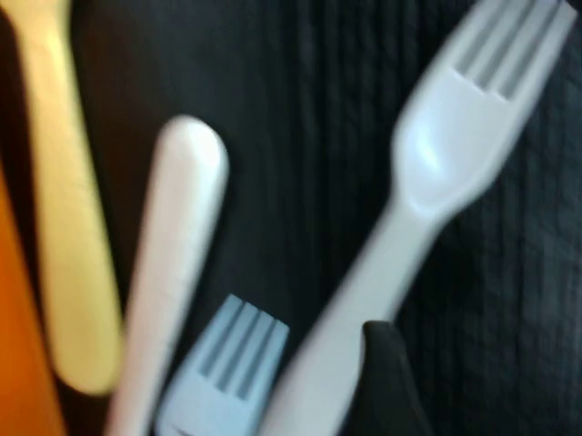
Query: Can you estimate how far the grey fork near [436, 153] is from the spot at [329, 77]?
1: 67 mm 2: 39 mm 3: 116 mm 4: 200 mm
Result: 2
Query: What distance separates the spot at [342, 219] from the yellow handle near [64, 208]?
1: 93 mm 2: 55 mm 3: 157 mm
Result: 1
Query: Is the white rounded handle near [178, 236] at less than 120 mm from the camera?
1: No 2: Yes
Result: 1
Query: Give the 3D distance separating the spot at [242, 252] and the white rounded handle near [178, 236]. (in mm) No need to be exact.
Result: 21 mm.
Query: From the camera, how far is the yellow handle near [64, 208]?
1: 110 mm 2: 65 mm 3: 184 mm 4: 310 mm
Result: 3
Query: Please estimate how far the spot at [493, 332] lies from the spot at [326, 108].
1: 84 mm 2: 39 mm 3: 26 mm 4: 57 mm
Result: 1
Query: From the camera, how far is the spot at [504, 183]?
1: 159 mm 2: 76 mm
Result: 1
